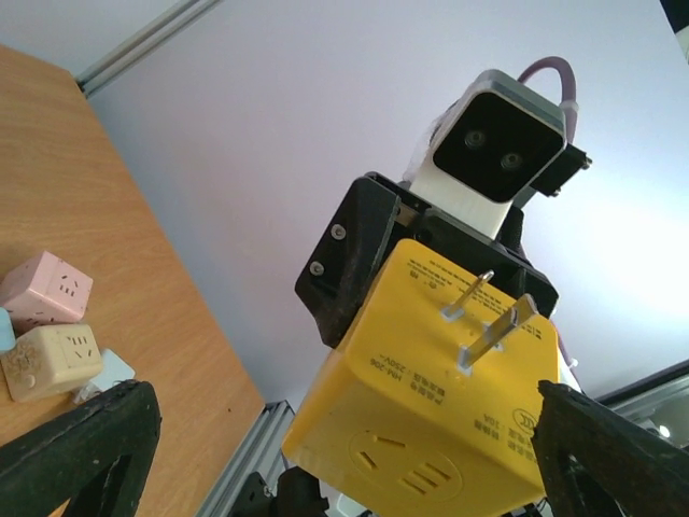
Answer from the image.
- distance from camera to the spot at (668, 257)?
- 73.4 centimetres
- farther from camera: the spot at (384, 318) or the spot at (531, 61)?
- the spot at (531, 61)
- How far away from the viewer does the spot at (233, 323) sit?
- 83.5 centimetres
